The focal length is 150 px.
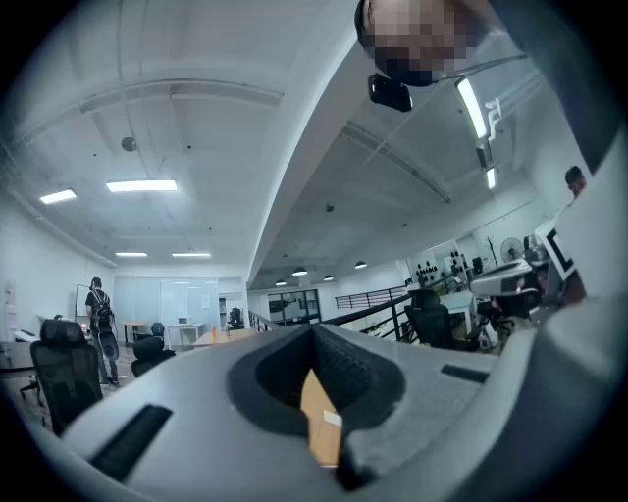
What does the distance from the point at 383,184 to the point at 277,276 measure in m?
5.908

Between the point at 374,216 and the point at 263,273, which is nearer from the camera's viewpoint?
the point at 374,216

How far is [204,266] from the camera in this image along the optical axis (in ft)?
14.904

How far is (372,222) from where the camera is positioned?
5.178 metres

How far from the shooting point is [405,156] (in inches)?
92.15

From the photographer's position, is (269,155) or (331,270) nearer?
(269,155)

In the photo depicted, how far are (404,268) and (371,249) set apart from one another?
1.689 m

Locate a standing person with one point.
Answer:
(99, 317)

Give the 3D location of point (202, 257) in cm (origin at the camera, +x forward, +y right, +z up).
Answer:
(457.4, -393.8, -24.1)

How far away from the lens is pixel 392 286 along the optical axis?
592.9cm

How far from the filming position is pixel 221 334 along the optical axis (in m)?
2.187

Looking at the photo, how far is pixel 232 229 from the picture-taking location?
4294 mm

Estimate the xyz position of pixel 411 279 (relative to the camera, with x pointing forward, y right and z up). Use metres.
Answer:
(5.781, 4.356, -1.298)

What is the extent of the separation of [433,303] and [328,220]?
3.910 m

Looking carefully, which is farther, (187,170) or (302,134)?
(187,170)

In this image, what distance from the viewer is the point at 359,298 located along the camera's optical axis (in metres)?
6.756

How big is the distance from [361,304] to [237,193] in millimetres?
6655

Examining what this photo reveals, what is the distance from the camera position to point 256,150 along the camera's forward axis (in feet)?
6.853
